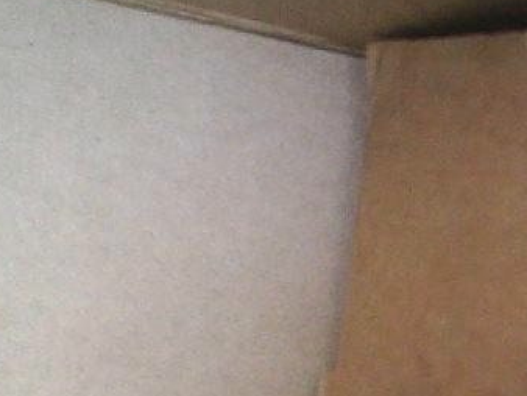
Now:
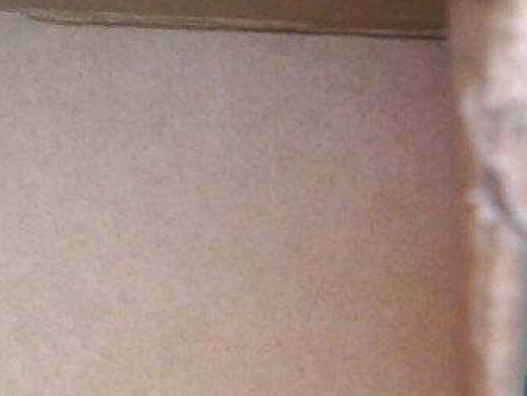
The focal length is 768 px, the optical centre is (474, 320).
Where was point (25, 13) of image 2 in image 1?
out of view
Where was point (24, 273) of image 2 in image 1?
out of view
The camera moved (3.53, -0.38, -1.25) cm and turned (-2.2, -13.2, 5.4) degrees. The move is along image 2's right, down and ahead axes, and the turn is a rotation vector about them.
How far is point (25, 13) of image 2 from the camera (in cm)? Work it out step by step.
Same point in image 1: out of view, so can't triangulate
Estimated depth ≈ 15.9 cm
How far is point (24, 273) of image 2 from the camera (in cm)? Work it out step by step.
Same point in image 1: out of view, so can't triangulate
Estimated depth ≈ 17.5 cm
